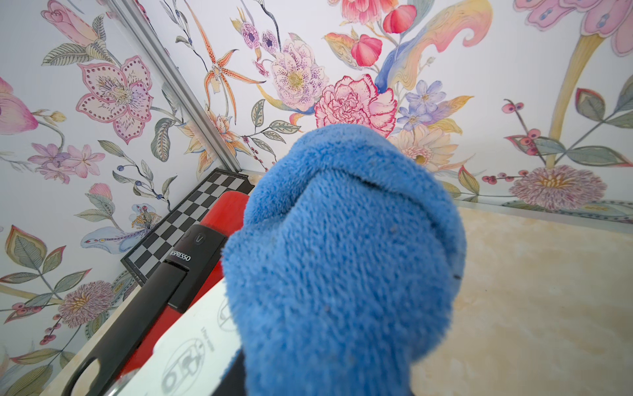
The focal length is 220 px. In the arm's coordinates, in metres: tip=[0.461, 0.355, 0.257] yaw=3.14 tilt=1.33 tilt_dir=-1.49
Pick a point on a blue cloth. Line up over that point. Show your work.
Blue cloth: pixel (359, 332)
Going straight down, the gripper lands: below the picture
Offset right in the picture ≈ 0.024 m
Offset up in the picture ≈ -0.019 m, ignoring height (the point only appears above the landing spot because of the viewpoint)
Picture right, in the arm's axes = (cos(yaw), sin(yaw)) = (cos(3.14), sin(3.14)) = (-1.000, 0.002)
Picture up, in the arm's axes = (-sin(yaw), cos(yaw)) = (-0.002, -1.000)
Move = offset right × picture right + offset up × picture up = 0.024 × (-1.000, 0.002) + (-0.019) × (-0.002, -1.000) = (-0.024, 0.019) m
New position = tip + move = (0.461, 0.355) + (-0.024, 0.019) = (0.437, 0.374) m
Length of the move = √((-0.024)² + 0.019²) = 0.031 m
Lined up to begin with (within 0.02 m)? 0.031 ≥ 0.02, so no
